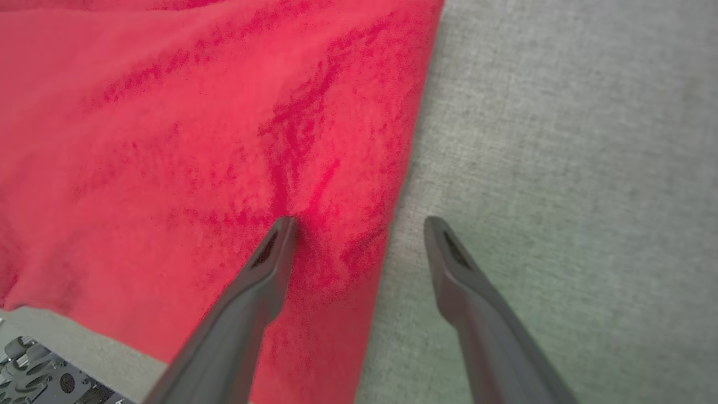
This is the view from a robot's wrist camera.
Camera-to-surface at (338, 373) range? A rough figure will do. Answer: 5 inches
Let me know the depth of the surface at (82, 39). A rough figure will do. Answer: 5 inches
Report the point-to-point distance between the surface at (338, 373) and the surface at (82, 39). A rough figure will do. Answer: 7 inches
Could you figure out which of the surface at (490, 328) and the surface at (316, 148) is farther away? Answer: The surface at (316, 148)
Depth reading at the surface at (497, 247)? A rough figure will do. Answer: 4 inches
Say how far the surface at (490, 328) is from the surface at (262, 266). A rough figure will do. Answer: 2 inches
